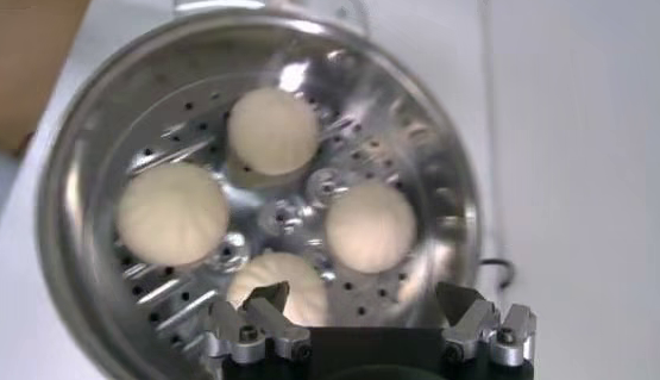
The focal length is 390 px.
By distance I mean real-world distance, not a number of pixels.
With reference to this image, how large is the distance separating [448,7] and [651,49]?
0.368 meters

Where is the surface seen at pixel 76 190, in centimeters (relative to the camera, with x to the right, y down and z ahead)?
(-16.7, 0.0, 26.2)

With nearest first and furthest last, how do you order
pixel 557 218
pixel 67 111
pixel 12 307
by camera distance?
1. pixel 67 111
2. pixel 12 307
3. pixel 557 218

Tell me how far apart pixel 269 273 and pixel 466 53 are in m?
0.560

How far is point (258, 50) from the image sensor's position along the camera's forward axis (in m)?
0.341

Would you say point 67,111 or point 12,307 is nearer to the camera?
point 67,111

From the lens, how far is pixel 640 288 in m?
0.349

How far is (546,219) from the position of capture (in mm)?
482

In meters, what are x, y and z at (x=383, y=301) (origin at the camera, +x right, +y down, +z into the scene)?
(0.046, 0.095, 0.329)

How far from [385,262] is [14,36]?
4.855 feet

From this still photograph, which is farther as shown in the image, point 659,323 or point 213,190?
point 659,323

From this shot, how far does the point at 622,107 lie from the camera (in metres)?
0.409

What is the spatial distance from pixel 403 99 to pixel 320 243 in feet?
0.469

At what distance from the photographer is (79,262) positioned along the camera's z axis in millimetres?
253

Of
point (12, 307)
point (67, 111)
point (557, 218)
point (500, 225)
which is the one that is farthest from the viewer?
point (500, 225)

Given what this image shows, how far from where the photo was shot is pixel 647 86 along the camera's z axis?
38.7cm

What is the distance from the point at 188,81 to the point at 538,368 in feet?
1.591

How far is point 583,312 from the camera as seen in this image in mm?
400

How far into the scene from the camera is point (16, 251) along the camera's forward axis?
404 millimetres

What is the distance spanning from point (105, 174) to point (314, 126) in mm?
165

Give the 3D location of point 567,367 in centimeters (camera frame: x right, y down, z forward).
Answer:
(25.7, 19.1, 40.3)

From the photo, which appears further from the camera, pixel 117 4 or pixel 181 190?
pixel 117 4

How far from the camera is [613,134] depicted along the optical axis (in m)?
0.414
